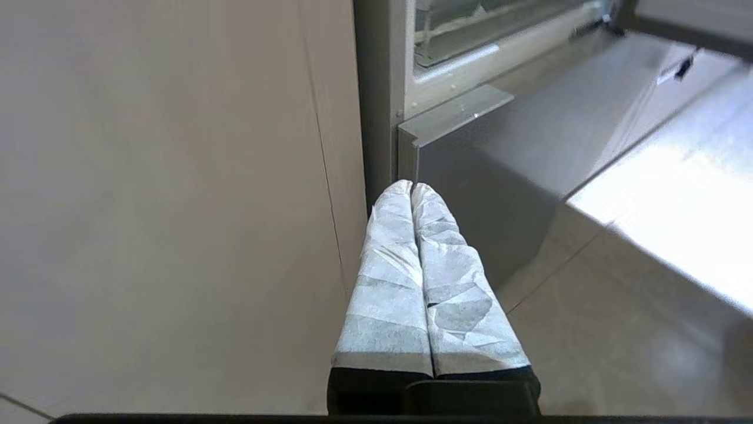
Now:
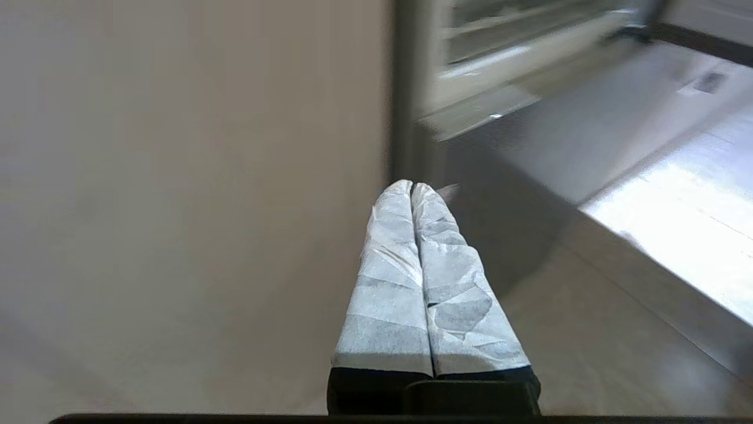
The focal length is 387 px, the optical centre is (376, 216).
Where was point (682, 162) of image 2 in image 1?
[665, 149]
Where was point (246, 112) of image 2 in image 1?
[217, 126]
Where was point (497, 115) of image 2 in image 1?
[479, 114]
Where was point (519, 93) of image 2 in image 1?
[496, 92]
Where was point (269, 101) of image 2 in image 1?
[240, 114]
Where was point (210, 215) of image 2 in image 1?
[188, 234]
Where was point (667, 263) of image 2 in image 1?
[656, 250]
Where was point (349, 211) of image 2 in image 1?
[333, 219]
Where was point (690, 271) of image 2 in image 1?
[678, 257]
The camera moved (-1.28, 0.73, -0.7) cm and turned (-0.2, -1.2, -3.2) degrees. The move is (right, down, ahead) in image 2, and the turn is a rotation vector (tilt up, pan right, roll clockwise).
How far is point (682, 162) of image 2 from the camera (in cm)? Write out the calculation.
Same point in image 1: (665, 149)
Lens distortion: small
With the camera's turn undone = (665, 149) rotated by (0.2, 1.2, 3.2) degrees = (681, 163)
Disparity in x = 681 - 682 = -1 px, too small to triangulate
Depth by eye ≈ 164.3 cm
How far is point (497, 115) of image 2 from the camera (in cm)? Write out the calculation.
Same point in image 1: (479, 114)
Lens distortion: small
With the camera's turn undone = (479, 114) rotated by (0.2, 1.2, 3.2) degrees = (493, 118)
Disparity in x = 493 - 497 = -4 px, too small to triangulate
Depth by eye ≈ 58.3 cm
